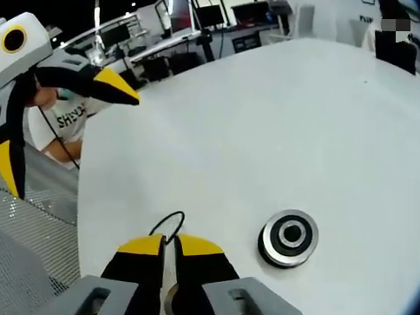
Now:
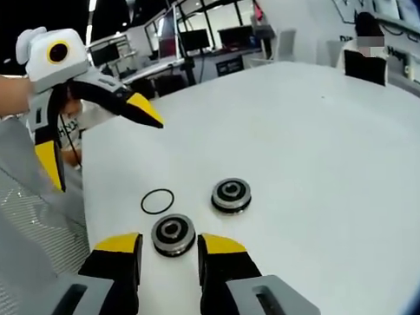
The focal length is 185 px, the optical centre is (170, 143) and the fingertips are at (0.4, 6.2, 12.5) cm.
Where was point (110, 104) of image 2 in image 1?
[78, 85]
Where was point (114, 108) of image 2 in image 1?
[83, 90]
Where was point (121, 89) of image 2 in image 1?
[88, 67]
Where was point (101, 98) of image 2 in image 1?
[69, 80]
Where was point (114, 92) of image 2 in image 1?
[79, 71]
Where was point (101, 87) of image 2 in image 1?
[66, 68]
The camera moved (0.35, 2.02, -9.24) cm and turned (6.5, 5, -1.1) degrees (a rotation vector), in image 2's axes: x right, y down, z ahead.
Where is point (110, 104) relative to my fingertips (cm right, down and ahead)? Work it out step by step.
Match in image 1: (78, 85)
Lens distortion: large, but it has little effect on this depth
With the camera's turn undone = (78, 85) rotated by (-6.5, -5, 1.1) degrees = (61, 103)
Disparity in x = 61 - 110 = -49 px
Pixels from centre = 61 - 170 = -109 px
Depth = (focal length * move right - pixels from centre * move ahead) / disparity = (185 * 0.35 - (-109) * (-9.24)) / (-49) = (64.75 - 1007.16) / (-49) = -942.41 / (-49) = 19.2 cm
Right of the camera ≈ -6.6 cm
Down from the camera ≈ -4.3 cm
Offset = (right, down, depth) - fingertips = (-6.6, -4.3, 19.2) - (0.4, 6.2, 12.5) = (-7.0, -10.5, 6.7) cm
Between the fingers? no
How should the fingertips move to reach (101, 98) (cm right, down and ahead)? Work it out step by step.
Match in image 1: (69, 80)
Lens distortion: too large to triangulate
Depth ≈ 20.2 cm
Right of the camera ≈ -8.0 cm
Down from the camera ≈ -5.3 cm
Offset = (right, down, depth) - fingertips = (-8.0, -5.3, 20.2) - (0.4, 6.2, 12.5) = (-8.4, -11.5, 7.7) cm
Between the fingers? no
